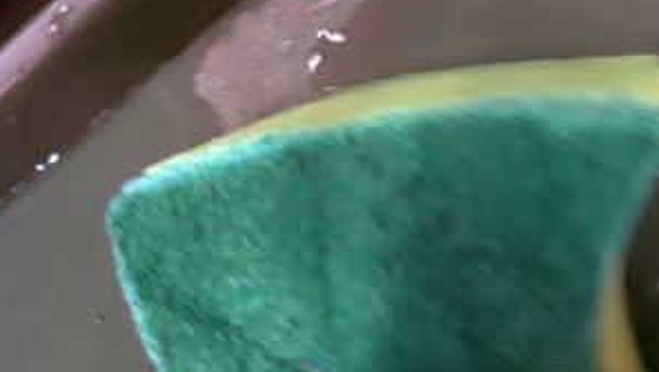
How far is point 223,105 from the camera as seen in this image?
11.7 centimetres

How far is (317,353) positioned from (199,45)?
0.050 meters

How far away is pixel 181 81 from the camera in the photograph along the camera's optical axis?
11.7cm

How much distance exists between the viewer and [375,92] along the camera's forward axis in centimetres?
11.5

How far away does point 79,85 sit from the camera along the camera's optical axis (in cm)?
11.6

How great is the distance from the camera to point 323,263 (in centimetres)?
9.2

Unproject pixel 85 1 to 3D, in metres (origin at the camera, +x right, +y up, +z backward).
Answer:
(-0.033, 0.025, -0.110)

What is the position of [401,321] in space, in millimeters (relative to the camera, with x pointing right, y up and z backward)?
(9, -17, -90)

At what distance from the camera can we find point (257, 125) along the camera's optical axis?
11.7 cm

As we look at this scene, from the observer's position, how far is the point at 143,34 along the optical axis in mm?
113

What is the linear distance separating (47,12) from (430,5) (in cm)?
5.4

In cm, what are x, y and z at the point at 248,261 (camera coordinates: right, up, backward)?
(-1.0, -1.0, -9.5)

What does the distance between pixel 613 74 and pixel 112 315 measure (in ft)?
0.301

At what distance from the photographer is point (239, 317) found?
0.096m

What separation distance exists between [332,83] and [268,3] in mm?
15

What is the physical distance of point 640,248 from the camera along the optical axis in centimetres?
12.1

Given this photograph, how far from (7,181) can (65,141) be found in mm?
11
